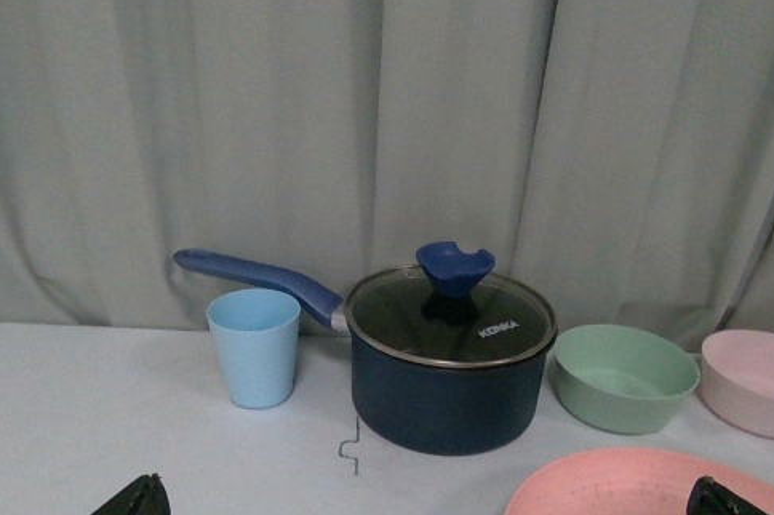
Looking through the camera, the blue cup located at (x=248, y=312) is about 22 inches away.
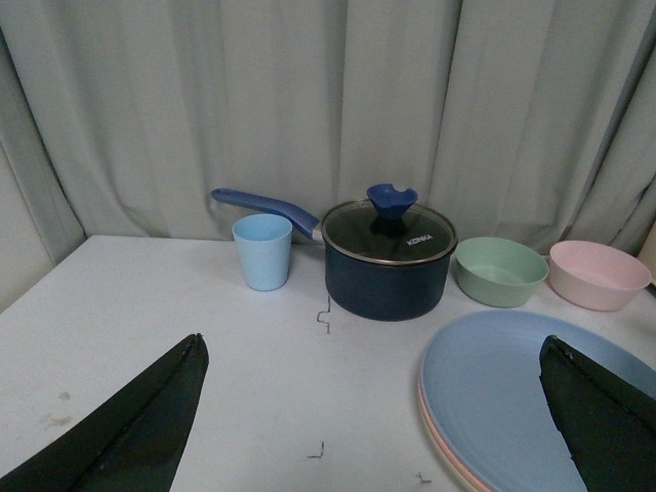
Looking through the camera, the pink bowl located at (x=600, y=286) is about 20 inches away.
